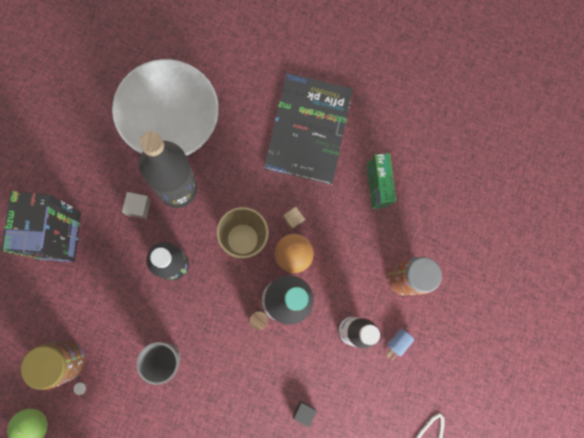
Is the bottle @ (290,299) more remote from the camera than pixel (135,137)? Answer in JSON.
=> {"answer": false}
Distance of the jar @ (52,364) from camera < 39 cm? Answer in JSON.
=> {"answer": false}
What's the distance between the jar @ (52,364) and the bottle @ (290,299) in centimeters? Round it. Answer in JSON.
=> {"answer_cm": 43}
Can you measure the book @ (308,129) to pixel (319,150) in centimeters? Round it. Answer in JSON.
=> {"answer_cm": 5}
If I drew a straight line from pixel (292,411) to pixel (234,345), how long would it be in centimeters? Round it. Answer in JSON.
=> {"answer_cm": 16}
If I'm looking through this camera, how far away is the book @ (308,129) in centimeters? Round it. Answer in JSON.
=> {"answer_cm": 106}
